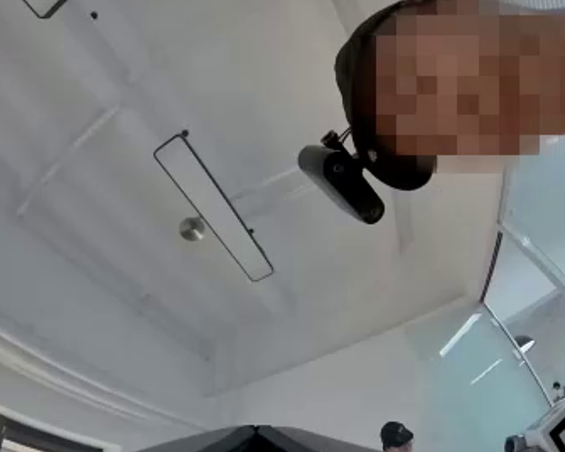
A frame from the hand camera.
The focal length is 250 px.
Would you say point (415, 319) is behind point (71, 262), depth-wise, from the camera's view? Yes.
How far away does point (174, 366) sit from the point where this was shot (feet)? The depth of point (174, 366) is 7.1 feet.
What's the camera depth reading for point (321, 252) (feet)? The photo places point (321, 252) at a depth of 8.1 feet.
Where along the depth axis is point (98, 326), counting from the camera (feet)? In camera coordinates, point (98, 326) has a depth of 5.2 feet.
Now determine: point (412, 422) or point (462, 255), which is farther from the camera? Between point (412, 422) and point (462, 255), the one lying at greater depth is point (462, 255).
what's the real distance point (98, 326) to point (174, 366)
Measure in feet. Straight-line distance, point (98, 326) to point (174, 366): 3.1 feet.
